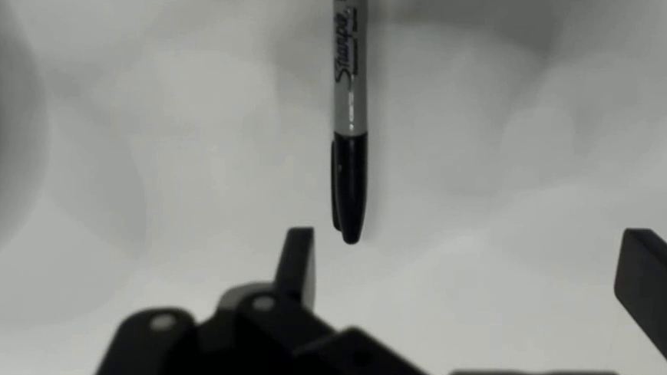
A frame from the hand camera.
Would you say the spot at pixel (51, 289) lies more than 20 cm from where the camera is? Yes
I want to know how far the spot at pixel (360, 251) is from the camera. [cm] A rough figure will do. I'd say 26 cm.
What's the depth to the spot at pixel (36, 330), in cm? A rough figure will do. I'd say 29 cm.
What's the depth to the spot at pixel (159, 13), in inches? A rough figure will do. Somewhere near 8 in.
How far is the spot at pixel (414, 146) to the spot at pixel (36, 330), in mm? The distance is about 208 mm.
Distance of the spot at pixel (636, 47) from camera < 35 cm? Yes
